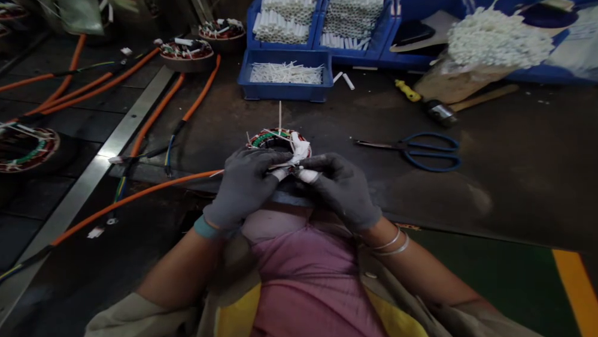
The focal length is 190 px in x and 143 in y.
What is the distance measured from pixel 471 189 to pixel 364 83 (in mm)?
367

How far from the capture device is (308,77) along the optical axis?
0.42 m

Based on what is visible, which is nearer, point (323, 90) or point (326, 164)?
point (326, 164)

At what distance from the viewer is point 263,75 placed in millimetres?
415

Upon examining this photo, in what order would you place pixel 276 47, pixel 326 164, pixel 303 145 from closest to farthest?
pixel 326 164 < pixel 303 145 < pixel 276 47

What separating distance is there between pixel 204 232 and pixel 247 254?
176 mm

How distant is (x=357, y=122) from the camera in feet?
1.36

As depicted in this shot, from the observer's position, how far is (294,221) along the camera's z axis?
461 millimetres

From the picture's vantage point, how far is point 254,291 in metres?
0.22

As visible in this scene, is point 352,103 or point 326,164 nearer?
point 326,164

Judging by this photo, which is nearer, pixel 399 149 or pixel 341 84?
pixel 399 149

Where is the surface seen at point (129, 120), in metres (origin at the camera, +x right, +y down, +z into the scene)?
(-0.380, -0.142, 0.377)

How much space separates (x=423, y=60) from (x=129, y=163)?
2.355 feet

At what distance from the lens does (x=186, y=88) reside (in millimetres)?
415

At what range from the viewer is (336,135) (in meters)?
0.40

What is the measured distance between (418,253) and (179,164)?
44.1 centimetres

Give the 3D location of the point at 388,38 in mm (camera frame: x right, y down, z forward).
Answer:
(192, -372, 397)

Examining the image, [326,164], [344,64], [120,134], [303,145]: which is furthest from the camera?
[344,64]

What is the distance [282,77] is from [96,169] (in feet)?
1.53

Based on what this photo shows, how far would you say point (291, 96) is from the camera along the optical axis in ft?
1.33

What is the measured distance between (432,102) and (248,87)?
396mm

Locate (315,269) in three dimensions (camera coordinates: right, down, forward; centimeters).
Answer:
(2.5, 21.5, 32.4)

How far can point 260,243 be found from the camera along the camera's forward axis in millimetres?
401
